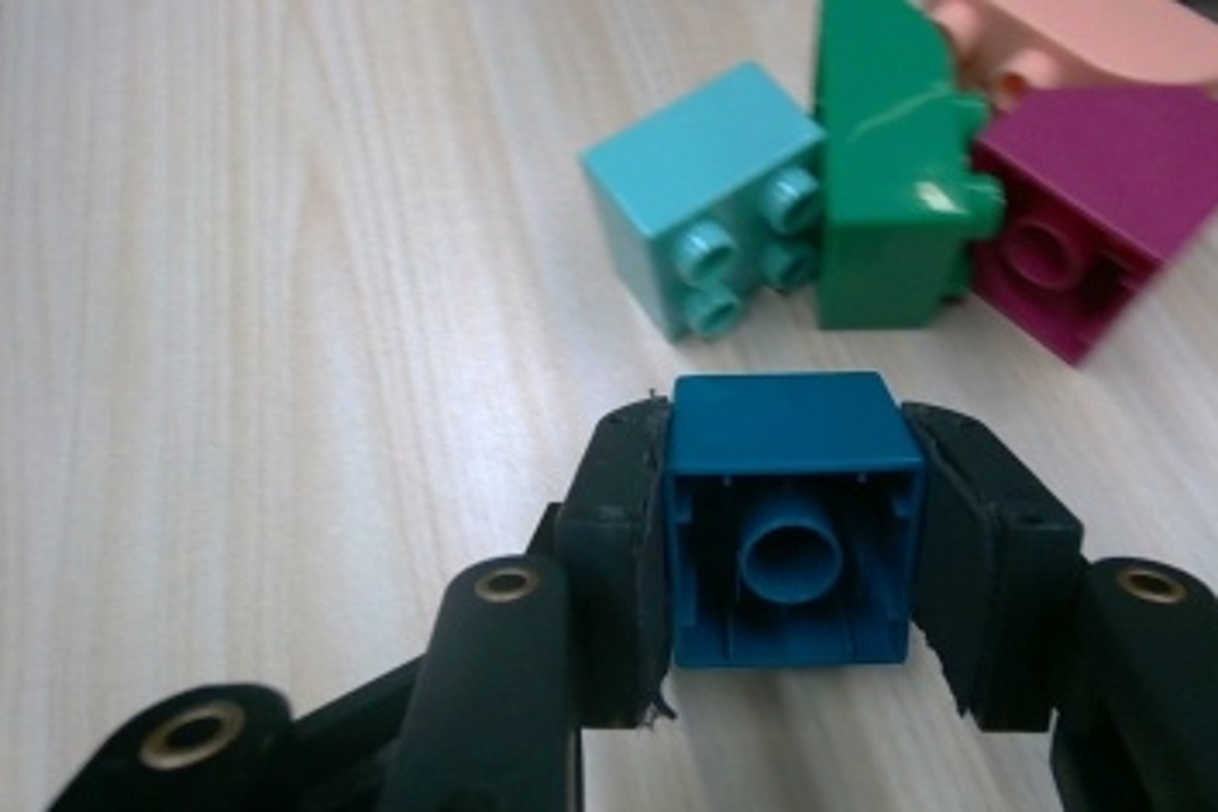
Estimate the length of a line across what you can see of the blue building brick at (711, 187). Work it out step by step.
Real size ≈ 3.3 cm
Edge pixels: (668, 109), (765, 283)
Size in pixels = √((765 - 668)² + (283 - 109)²) = 199 px
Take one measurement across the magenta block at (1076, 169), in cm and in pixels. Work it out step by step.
Real size ≈ 3.1 cm
Edge pixels: (1012, 112), (1173, 257)
Size in pixels = √((1173 - 1012)² + (257 - 112)²) = 217 px
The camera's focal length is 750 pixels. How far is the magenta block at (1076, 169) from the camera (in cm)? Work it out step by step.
Distance from the camera = focal length · real size / size in pixels = 750 · 3.1 / 217 = 10.7 cm
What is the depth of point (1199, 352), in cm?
12.6
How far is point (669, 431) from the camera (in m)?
0.09
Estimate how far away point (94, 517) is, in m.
0.12
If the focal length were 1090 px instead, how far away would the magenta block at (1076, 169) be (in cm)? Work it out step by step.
Distance from the camera = focal length · real size / size in pixels = 1090 · 3.1 / 217 = 15.6 cm
